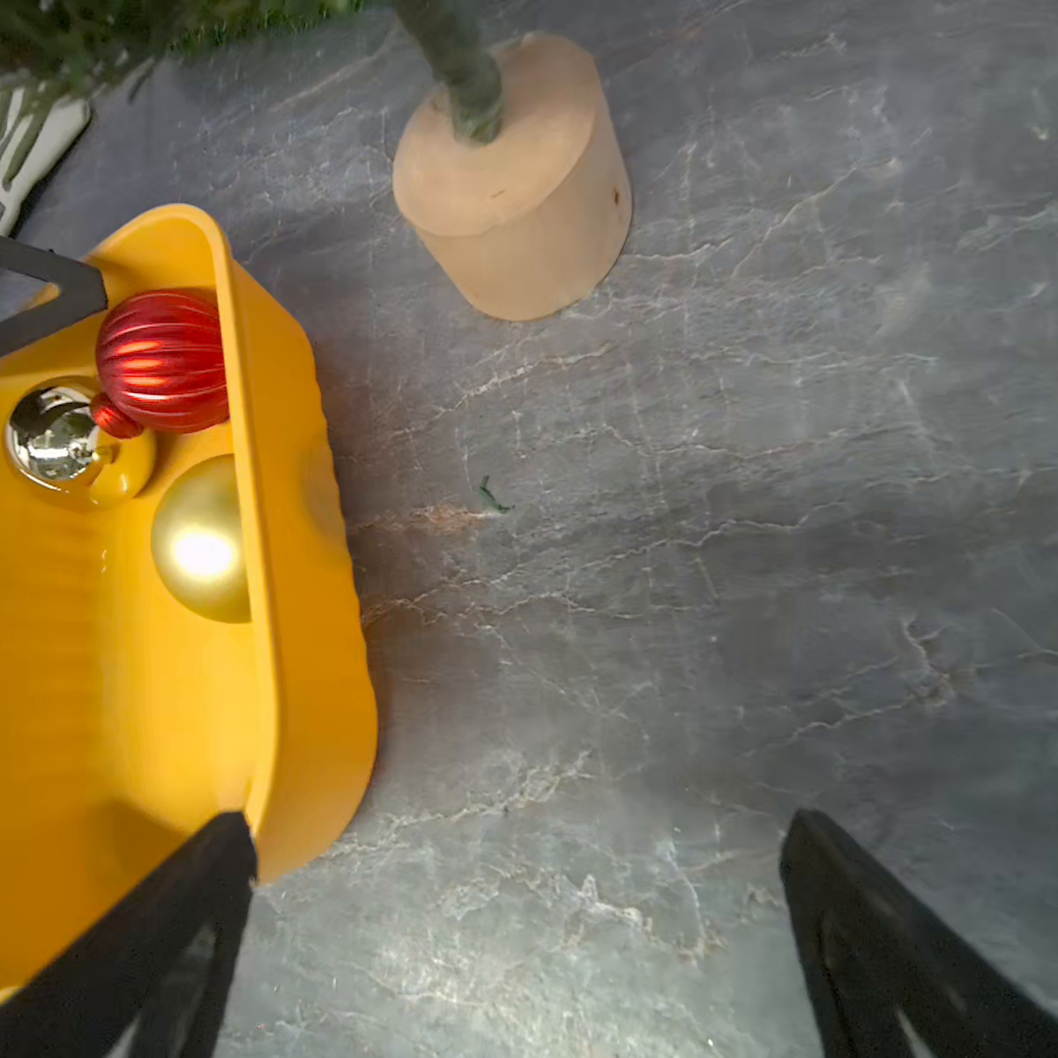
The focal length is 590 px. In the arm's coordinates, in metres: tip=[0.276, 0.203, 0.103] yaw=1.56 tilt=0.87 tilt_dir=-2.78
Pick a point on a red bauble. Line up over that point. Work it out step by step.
Red bauble: at (159, 339)
Spot straight below the gripper: (637, 800)
Gap right in the picture ~ -0.166 m
Gap up in the picture ~ 0.150 m
Picture right, in the arm's axes = (cos(yaw), sin(yaw)) = (cos(1.56), sin(1.56)) = (0.011, 1.000)
Picture up, in the arm's axes = (-sin(yaw), cos(yaw)) = (-1.000, 0.011)
Move = gap right * picture right + gap up * picture up = -0.166 * (0.011, 1.000) + 0.150 * (-1.000, 0.011) = (-0.152, -0.164) m
New position = tip + move = (0.276, 0.203) + (-0.152, -0.164) = (0.124, 0.039) m
Distance to move = sqrt((-0.152)**2 + (-0.164)**2) = 0.224 m
Lined up already (within 0.02 m)? 0.224 >= 0.02, so no
